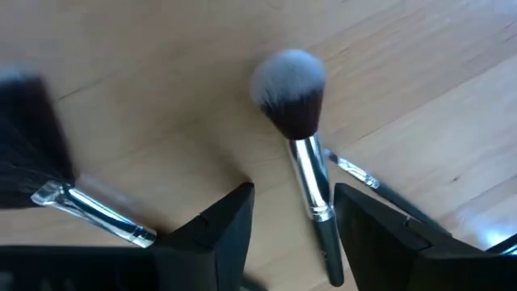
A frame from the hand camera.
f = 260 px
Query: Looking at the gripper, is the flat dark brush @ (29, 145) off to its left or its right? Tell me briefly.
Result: Compared with the jaws, the flat dark brush @ (29, 145) is off to the left.
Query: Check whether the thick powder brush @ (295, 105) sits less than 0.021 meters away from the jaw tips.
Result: No.
